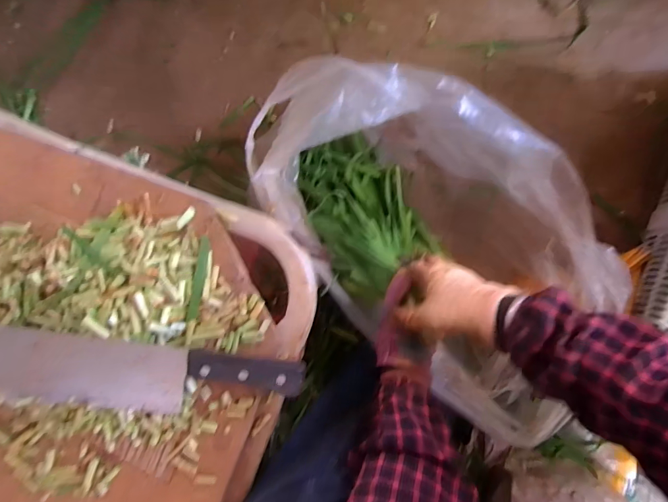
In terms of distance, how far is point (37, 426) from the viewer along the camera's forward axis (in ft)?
1.301

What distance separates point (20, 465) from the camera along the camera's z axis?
1.317ft

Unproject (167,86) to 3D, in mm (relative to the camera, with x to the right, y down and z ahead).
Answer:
(-323, -320, 775)

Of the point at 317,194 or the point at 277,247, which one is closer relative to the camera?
the point at 277,247

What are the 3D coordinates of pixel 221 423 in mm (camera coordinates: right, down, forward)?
(-99, 153, 373)

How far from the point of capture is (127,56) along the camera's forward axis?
0.789 meters

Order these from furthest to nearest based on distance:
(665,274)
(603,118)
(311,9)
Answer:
(311,9) → (603,118) → (665,274)

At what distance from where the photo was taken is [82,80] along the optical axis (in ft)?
2.647

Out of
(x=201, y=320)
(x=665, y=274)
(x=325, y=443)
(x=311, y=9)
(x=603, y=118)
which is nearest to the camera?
(x=201, y=320)

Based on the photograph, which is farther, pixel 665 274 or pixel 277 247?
pixel 665 274

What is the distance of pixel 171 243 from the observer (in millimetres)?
376

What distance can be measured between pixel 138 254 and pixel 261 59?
53.1 cm

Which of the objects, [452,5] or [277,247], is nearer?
[277,247]

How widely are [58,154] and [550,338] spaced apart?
0.500 m

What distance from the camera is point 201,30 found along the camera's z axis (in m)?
0.770

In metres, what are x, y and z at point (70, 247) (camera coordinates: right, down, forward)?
(-0.240, -0.004, 0.379)

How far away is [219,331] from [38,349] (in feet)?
0.487

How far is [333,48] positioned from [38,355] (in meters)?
0.638

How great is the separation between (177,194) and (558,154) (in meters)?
0.476

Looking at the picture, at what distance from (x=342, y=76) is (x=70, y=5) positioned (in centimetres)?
70.6

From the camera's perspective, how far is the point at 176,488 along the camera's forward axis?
0.383 meters

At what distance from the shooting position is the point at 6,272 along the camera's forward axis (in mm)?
381

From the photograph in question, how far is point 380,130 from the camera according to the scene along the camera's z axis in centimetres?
68.8
